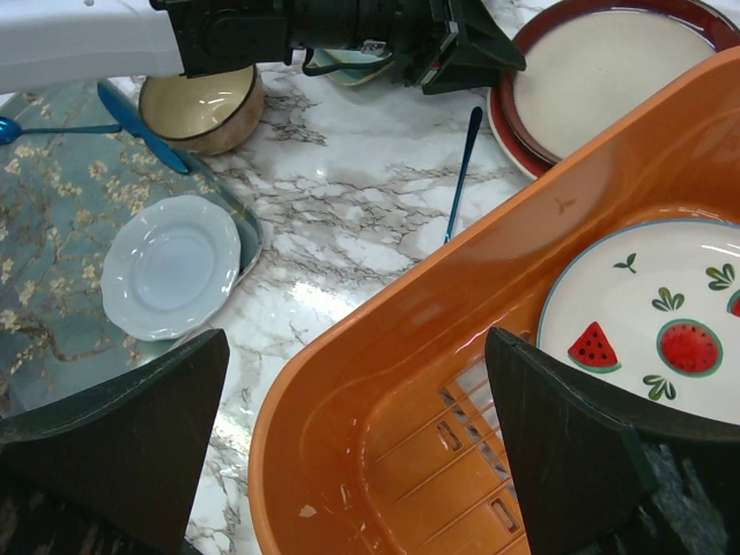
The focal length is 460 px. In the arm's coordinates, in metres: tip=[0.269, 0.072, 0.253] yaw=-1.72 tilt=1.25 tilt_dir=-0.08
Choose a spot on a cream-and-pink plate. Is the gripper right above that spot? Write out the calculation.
Cream-and-pink plate: at (641, 312)
Spot straight below the gripper: (424, 407)
Error right in the image ≈ 0.163 m
Error up in the image ≈ 0.061 m
Image right, in the arm's axes = (cos(yaw), sin(yaw)) = (cos(-1.72), sin(-1.72)) = (-0.149, -0.989)
Image up, in the arm's axes = (-sin(yaw), cos(yaw)) = (0.989, -0.149)
Move = error right * image right + error up * image up = 0.163 * (-0.149, -0.989) + 0.061 * (0.989, -0.149) = (0.036, -0.170) m
Target = tip + move = (0.269, 0.072) + (0.036, -0.170) = (0.305, -0.098) m
Length of the move = sqrt(0.036^2 + (-0.170)^2) = 0.174 m
Lined up (within 0.02 m)? 0.174 >= 0.02, so no
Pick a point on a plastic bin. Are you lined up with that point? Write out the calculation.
Plastic bin: at (378, 457)
Spot straight below the gripper: (424, 407)
Error right in the image ≈ -0.036 m
Error up in the image ≈ -0.036 m
Image right, in the arm's axes = (cos(yaw), sin(yaw)) = (cos(-1.72), sin(-1.72)) = (-0.149, -0.989)
Image up, in the arm's axes = (-sin(yaw), cos(yaw)) = (0.989, -0.149)
Move = error right * image right + error up * image up = -0.036 * (-0.149, -0.989) + (-0.036) * (0.989, -0.149) = (-0.030, 0.041) m
Target = tip + move = (0.269, 0.072) + (-0.030, 0.041) = (0.239, 0.113) m
Length of the move = sqrt((-0.030)^2 + 0.041^2) = 0.051 m
Lined up (within 0.02 m)? 0.051 >= 0.02, so no
